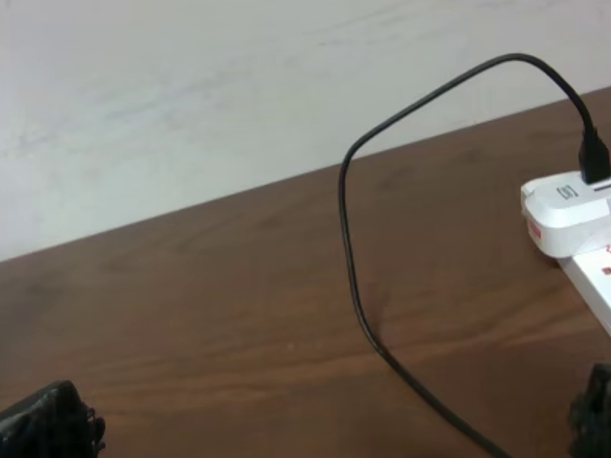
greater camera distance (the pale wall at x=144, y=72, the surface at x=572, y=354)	pale wall at x=144, y=72
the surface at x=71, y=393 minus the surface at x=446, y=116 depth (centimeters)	-49.1
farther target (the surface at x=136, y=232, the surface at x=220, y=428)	surface at x=136, y=232
